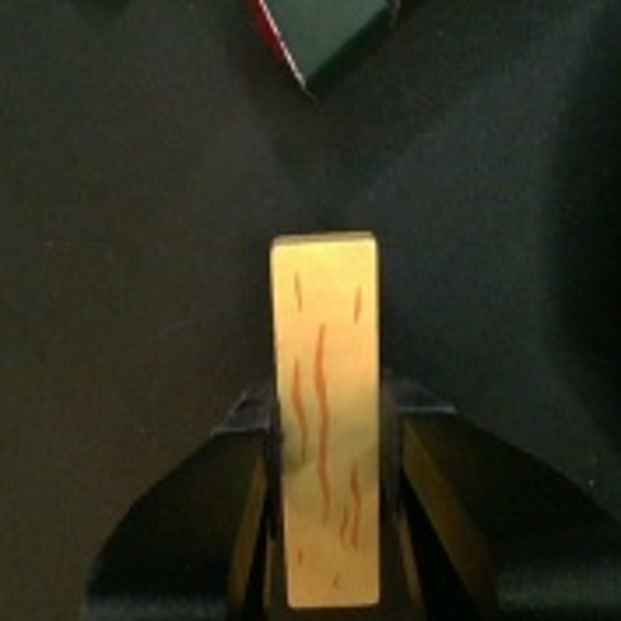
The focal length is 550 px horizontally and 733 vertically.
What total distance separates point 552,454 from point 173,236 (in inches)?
4.40

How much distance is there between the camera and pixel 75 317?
0.505 feet

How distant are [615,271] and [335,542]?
0.088 metres

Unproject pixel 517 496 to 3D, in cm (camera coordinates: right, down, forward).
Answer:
(3.2, 2.1, 8.4)

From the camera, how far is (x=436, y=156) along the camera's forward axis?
0.141 metres

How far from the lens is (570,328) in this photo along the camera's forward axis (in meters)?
0.144

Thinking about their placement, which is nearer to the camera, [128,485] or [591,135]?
[591,135]

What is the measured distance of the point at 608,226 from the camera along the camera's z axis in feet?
0.460

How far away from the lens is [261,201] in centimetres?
14.5

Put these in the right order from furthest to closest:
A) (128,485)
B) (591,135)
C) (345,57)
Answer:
(128,485)
(591,135)
(345,57)

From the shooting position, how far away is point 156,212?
0.484ft

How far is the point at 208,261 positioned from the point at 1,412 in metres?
0.072

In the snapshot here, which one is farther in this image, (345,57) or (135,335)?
(135,335)

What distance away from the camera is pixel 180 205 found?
146mm

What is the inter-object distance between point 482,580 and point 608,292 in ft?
0.294

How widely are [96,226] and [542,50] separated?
119mm

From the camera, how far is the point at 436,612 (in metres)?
0.107

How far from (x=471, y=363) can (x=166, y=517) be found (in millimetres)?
93

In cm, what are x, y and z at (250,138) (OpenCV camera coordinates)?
(-1.5, -3.3, 14.2)

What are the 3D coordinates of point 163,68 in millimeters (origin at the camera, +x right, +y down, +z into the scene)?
(-38, -46, 141)

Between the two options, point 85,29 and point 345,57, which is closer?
point 345,57

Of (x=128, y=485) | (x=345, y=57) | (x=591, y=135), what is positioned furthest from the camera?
(x=128, y=485)

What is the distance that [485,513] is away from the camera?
0.081 metres
